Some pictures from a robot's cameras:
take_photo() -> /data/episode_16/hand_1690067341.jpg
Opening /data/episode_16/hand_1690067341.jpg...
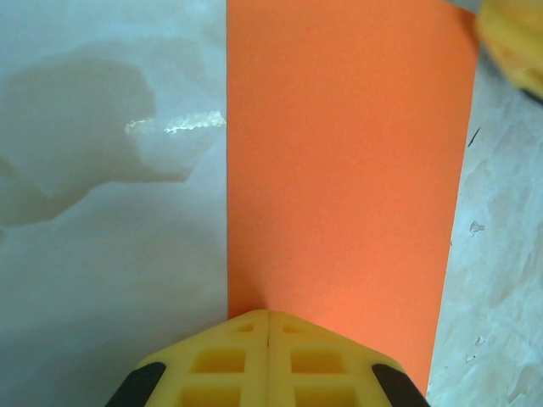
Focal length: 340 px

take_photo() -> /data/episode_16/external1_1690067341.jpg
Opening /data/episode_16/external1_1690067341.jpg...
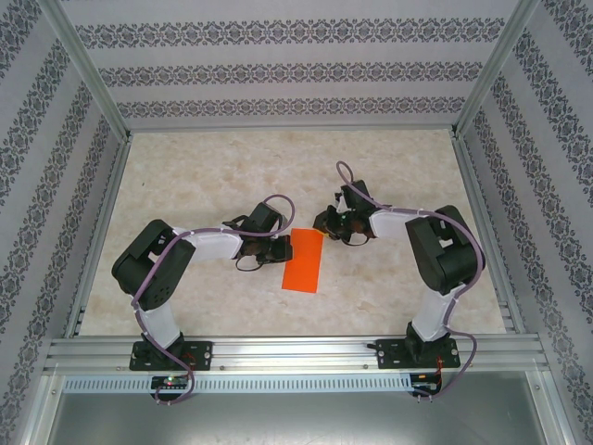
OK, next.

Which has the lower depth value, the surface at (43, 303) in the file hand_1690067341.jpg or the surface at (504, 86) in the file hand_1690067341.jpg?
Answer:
surface at (43, 303) in the file hand_1690067341.jpg
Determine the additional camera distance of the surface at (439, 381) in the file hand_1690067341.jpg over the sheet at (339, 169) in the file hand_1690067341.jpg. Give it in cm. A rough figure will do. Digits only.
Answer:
6
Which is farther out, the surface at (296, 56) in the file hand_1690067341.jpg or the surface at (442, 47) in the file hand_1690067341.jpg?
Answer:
surface at (442, 47) in the file hand_1690067341.jpg
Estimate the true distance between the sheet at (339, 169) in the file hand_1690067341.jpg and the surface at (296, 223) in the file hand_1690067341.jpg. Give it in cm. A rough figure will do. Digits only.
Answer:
2
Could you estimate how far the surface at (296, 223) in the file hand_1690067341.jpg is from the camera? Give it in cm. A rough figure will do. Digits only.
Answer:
9
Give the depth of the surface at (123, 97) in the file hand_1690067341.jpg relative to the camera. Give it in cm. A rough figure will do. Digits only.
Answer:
6
